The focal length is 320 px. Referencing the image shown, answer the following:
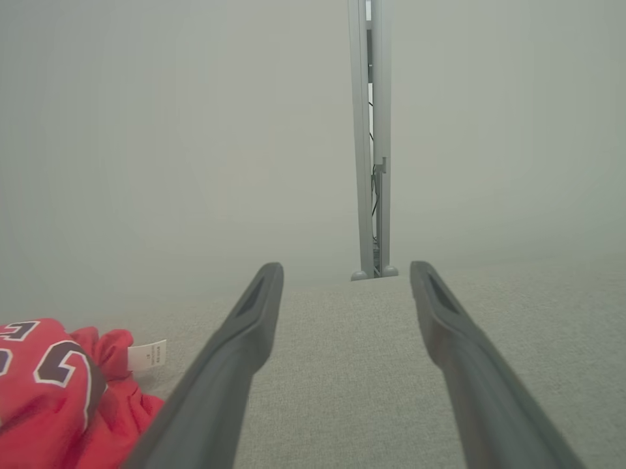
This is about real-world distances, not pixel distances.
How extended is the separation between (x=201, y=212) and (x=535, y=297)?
2.039 ft

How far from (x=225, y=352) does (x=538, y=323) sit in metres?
0.355

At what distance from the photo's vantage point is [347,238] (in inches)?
28.52

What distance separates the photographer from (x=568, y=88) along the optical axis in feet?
1.994

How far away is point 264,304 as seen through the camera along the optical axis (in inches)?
3.46

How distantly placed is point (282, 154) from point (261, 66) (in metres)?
0.160

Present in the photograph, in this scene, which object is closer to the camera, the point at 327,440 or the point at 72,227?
the point at 327,440

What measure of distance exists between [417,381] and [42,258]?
0.830 meters

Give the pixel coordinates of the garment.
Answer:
(19,391)

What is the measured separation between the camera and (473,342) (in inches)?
2.62

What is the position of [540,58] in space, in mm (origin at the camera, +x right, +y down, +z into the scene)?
(455, -356, 594)

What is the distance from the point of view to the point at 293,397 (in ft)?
0.877

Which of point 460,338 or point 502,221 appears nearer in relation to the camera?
point 460,338

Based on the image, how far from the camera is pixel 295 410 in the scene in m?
0.254

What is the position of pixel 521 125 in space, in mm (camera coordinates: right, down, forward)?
(443, -235, 637)

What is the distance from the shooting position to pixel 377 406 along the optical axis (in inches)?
9.61

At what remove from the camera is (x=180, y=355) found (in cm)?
34.7
